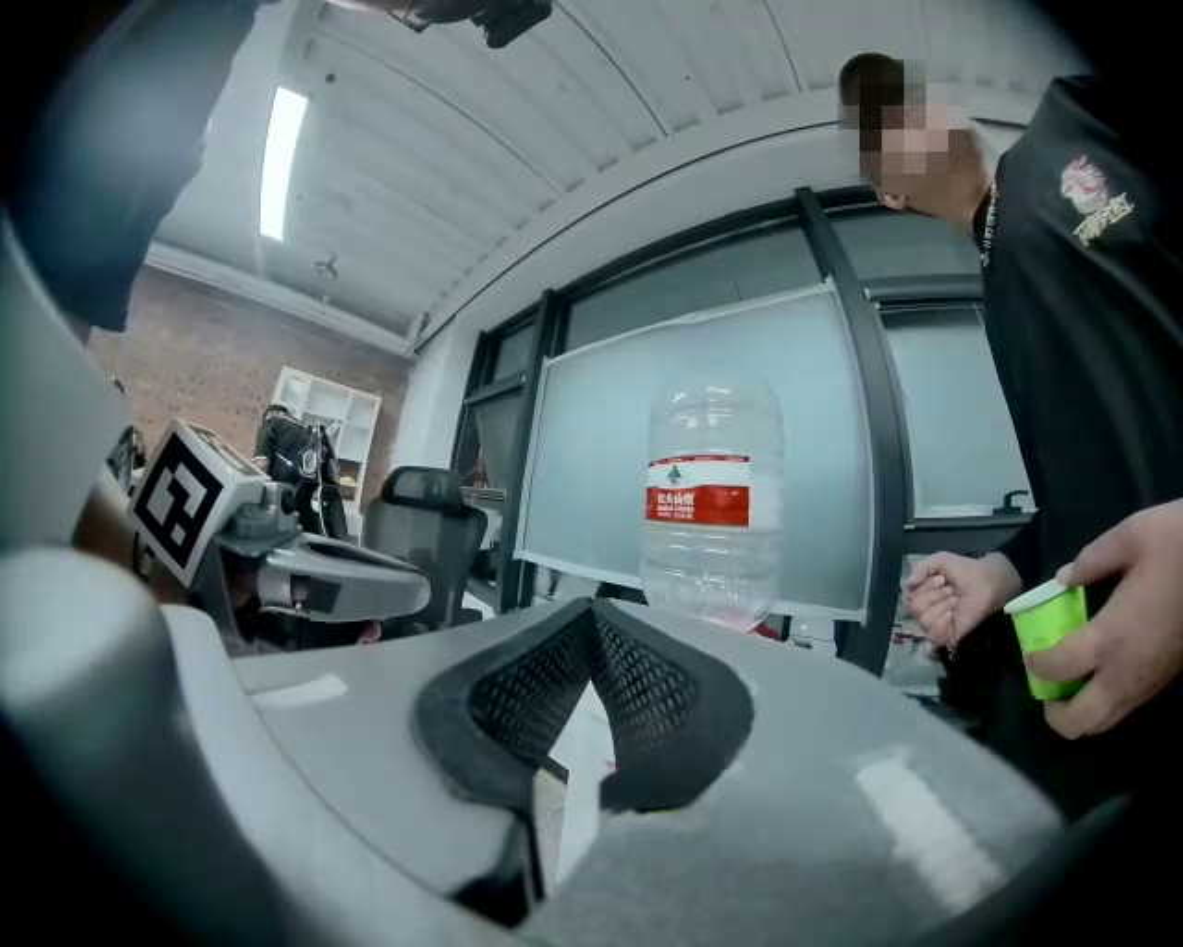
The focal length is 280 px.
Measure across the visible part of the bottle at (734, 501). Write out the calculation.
Physical span ≈ 20.1 cm
Edge pixels: (647, 496), (782, 505)
Span in the image = √((782 - 647)² + (505 - 496)²) = 135 px
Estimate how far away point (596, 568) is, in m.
1.191
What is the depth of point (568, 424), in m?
1.443
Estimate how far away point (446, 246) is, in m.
1.531
